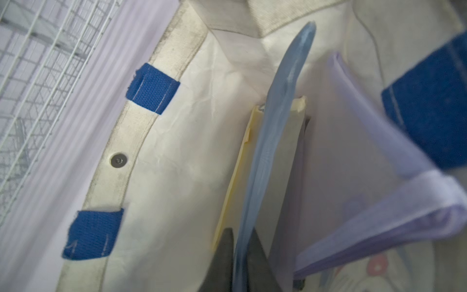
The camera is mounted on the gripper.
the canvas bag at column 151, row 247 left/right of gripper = left
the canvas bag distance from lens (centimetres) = 18.3
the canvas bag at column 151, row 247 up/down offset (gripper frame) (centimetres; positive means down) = 9.3
